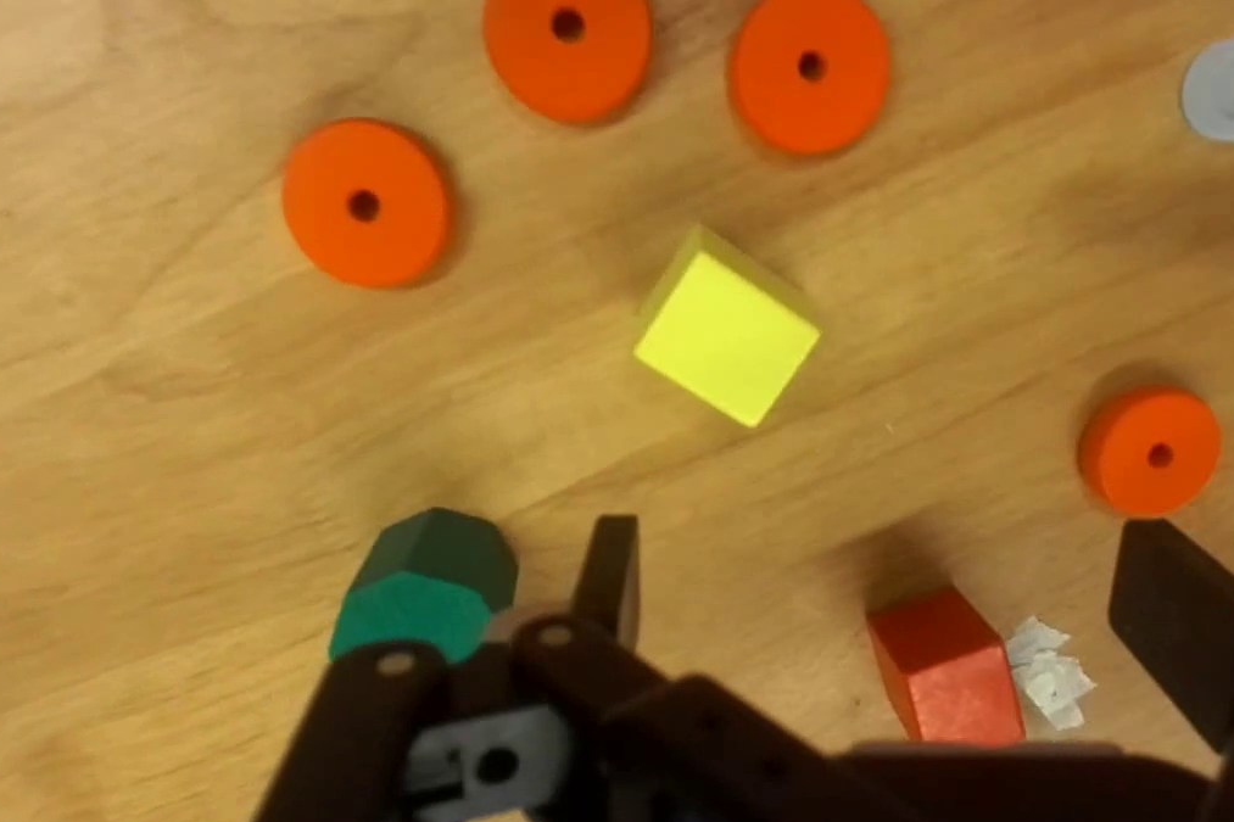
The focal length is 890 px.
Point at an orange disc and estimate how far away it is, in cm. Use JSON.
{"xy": [1124, 453], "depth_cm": 24.3}
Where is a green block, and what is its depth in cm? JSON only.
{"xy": [425, 583], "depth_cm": 19.7}
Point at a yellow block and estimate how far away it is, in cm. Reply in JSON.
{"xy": [727, 331], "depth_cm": 19.9}
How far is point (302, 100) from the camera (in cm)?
20.0
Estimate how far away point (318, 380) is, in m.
0.218
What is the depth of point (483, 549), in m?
0.220
